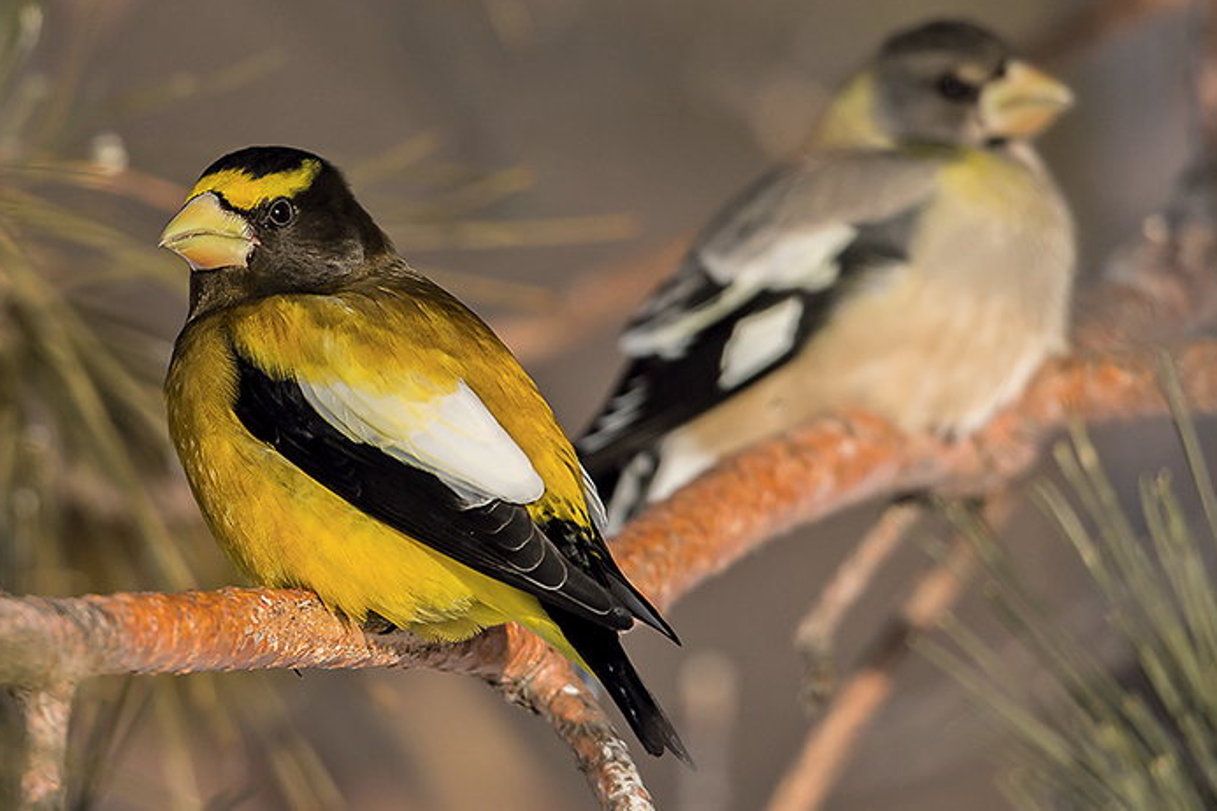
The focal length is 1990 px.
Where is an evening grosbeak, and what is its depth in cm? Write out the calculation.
Location: (378, 432)
Edges: (183, 211), (684, 759)
Apparent span = √((684 - 183)² + (759 - 211)²) = 742 px
Real span ≈ 14.5 cm
Distance = focal length × real span / apparent span = 1990 × 14.5 / 742 = 38.9 cm
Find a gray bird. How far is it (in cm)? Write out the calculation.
Location: (859, 274)
Edges: (599, 488), (1070, 99)
Apparent span = √((1070 - 599)² + (488 - 99)²) = 611 px
Real span ≈ 18.1 cm
Distance = focal length × real span / apparent span = 1990 × 18.1 / 611 = 59.0 cm
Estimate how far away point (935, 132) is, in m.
0.648
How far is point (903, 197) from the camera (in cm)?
59.7
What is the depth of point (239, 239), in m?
0.421
